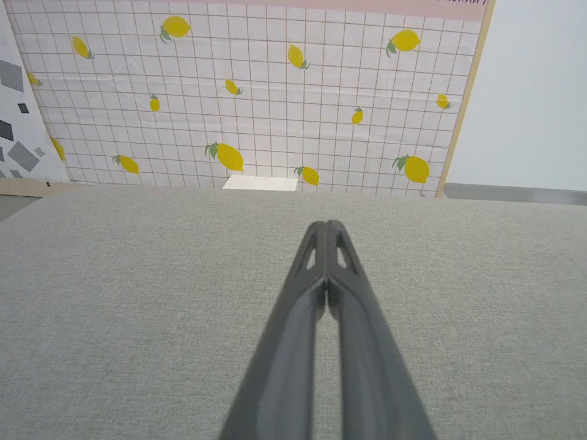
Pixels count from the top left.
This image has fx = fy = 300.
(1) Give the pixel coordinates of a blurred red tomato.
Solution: no blurred red tomato in this image
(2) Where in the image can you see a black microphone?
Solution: no black microphone in view
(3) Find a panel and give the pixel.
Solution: <268, 91>
